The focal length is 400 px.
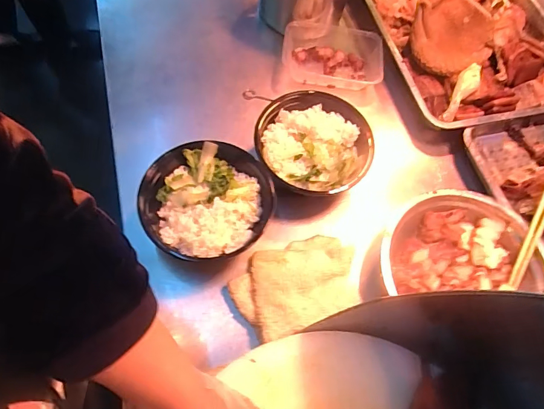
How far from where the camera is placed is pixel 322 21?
73.9cm

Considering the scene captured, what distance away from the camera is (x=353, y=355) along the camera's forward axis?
0.469 metres

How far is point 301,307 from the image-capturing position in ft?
1.676

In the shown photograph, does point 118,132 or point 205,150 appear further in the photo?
point 118,132

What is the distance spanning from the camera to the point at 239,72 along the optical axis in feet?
2.329

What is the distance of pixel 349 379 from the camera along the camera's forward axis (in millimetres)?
458

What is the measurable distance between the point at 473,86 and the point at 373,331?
0.438 m

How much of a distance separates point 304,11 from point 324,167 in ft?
1.145

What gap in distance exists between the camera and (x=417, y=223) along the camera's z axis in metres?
0.586

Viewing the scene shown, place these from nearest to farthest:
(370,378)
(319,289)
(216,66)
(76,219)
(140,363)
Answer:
(76,219) → (140,363) → (370,378) → (319,289) → (216,66)

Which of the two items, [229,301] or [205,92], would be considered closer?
[229,301]

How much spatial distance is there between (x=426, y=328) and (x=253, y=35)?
0.596m

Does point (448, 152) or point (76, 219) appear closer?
point (76, 219)

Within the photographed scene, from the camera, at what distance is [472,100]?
0.687m

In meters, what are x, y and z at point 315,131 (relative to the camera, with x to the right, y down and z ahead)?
(0.064, -0.107, 0.596)

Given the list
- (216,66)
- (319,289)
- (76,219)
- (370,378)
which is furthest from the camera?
(216,66)

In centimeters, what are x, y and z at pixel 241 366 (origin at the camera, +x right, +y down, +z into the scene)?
(-3.4, 18.2, 45.5)

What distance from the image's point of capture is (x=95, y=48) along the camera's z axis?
1711mm

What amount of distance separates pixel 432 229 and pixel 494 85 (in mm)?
326

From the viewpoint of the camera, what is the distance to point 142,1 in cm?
81.8

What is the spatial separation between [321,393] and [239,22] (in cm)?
66.8

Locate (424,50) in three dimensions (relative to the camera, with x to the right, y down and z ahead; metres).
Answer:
(0.265, -0.268, 0.703)

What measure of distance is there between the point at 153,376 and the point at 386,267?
0.340 m
